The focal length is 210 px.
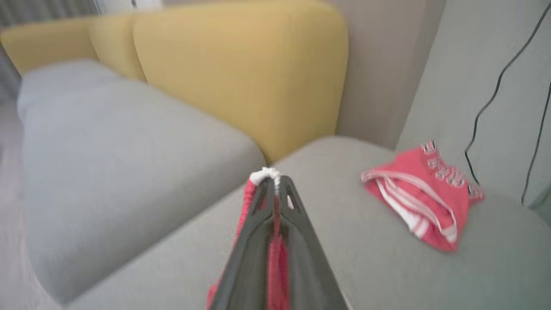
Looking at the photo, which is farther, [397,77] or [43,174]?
[397,77]

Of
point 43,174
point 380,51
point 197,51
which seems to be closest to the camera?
point 43,174

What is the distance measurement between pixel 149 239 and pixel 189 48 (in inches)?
26.01

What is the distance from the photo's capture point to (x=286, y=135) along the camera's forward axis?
64.1 centimetres

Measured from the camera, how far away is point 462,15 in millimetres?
617

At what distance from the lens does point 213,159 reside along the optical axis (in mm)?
549

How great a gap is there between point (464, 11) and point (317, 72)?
20.17 inches

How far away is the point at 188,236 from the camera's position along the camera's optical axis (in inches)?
12.73

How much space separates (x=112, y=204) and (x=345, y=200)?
460mm

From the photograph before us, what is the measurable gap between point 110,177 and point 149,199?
0.113m

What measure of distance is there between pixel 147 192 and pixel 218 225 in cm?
22.6

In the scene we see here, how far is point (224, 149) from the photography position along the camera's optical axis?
0.579 m

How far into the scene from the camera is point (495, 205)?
1.154 ft

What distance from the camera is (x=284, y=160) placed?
471 millimetres

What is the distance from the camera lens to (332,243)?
293 millimetres

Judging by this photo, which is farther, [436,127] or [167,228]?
[436,127]

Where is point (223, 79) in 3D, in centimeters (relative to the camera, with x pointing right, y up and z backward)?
(-17.3, 28.1, -69.1)

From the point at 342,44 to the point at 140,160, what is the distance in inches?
25.43

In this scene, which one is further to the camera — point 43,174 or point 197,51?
point 197,51

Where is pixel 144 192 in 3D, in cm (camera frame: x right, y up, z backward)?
(-28.5, -6.1, -45.3)

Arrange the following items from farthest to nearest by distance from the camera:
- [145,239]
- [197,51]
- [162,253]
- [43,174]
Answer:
[197,51] → [43,174] → [145,239] → [162,253]

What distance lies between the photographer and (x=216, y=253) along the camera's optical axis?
0.293m

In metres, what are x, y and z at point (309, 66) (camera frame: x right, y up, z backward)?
(0.089, 0.260, -0.556)
